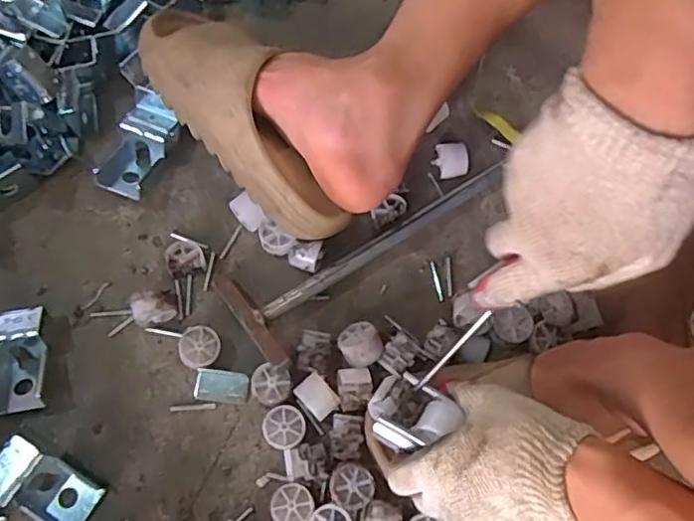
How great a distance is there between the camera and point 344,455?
49.8 cm

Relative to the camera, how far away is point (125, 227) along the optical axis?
575 mm

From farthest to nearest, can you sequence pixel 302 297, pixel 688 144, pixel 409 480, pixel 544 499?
pixel 302 297 → pixel 409 480 → pixel 544 499 → pixel 688 144

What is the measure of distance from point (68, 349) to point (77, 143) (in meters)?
0.21

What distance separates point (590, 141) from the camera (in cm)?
28.7

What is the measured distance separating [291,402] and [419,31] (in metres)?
0.32

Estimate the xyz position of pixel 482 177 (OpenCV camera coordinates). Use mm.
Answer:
(130, -80, 588)

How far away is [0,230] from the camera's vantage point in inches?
22.20

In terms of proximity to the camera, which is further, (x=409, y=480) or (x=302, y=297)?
(x=302, y=297)

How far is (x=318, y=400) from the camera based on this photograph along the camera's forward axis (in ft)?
1.66

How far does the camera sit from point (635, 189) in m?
0.28

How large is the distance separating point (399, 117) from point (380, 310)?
6.92 inches

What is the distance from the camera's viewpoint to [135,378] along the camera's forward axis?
531 millimetres

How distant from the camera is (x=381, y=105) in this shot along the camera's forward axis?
48.5 cm

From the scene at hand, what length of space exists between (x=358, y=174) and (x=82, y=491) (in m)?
0.34

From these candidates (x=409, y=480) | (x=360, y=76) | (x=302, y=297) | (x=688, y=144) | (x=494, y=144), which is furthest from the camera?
(x=494, y=144)

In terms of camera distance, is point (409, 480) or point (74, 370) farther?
point (74, 370)

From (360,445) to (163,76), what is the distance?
358 millimetres

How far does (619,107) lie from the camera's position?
10.86 inches

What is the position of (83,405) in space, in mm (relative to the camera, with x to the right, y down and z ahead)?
(-225, 124, 523)

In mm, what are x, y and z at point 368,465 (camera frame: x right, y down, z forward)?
(17, 166, 496)

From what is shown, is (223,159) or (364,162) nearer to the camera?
(364,162)

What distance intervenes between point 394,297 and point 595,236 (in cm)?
28.1
